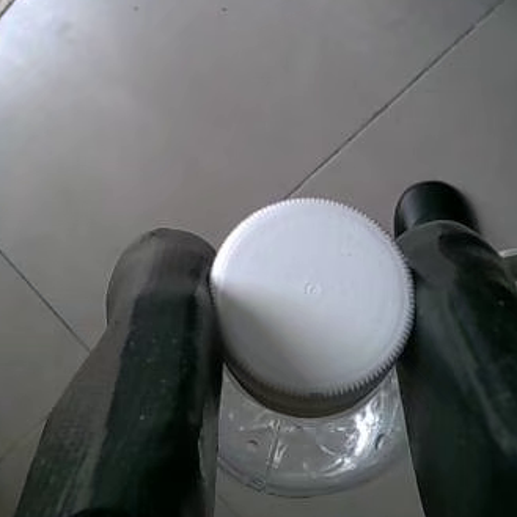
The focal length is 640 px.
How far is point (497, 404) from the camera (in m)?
0.062
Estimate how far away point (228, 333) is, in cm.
7.9
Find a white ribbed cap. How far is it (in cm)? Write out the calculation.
Pixel: (310, 282)
Opposite edges: (290, 200), (341, 409)
Apparent size = sqrt((341 - 290)^2 + (409 - 200)^2) = 215 px
Real size: about 2.9 cm
Depth = focal length * real size / apparent size = 640 * 2.9 / 215 = 8.6 cm
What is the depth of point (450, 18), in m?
0.591
